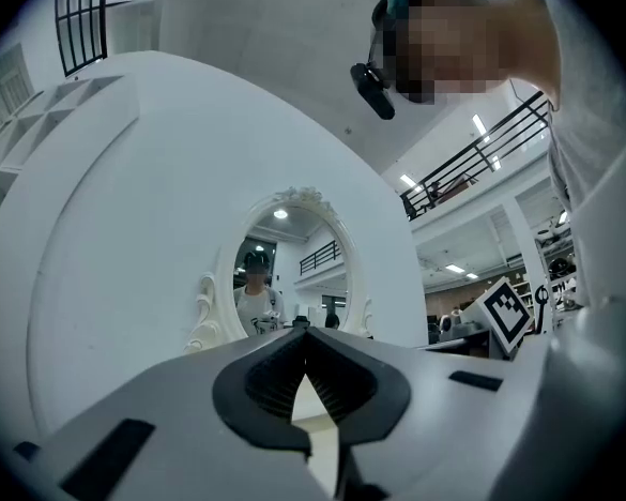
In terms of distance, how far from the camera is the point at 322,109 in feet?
10.477

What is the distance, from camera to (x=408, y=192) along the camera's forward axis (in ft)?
10.842

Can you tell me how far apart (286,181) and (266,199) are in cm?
18.0

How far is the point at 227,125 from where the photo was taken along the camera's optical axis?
646 millimetres

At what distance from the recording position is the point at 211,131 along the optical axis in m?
0.590

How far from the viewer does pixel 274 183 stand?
64.5 cm

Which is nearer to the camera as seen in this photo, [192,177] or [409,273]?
[192,177]

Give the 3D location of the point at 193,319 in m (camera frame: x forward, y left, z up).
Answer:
(0.354, 0.321, -0.191)

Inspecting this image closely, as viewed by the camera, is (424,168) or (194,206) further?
(424,168)

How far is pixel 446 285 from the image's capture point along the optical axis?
5.176 metres

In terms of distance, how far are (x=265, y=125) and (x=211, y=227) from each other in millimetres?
725

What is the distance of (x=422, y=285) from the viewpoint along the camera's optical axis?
1.015 metres

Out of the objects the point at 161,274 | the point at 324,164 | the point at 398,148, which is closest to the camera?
the point at 161,274

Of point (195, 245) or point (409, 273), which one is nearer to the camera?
point (195, 245)

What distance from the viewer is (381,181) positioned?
3.989ft

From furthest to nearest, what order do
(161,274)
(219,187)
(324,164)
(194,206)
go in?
1. (324,164)
2. (219,187)
3. (194,206)
4. (161,274)

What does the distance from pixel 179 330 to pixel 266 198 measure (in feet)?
1.664

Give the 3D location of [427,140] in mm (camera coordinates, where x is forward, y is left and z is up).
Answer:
(3167, -2942, 2735)

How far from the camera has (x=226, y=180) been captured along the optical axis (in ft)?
1.799

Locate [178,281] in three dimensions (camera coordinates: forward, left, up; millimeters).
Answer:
(371, 382, -90)

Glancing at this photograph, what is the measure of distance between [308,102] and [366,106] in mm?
1384

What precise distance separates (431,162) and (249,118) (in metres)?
4.932

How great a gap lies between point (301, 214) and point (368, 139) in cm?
432.4
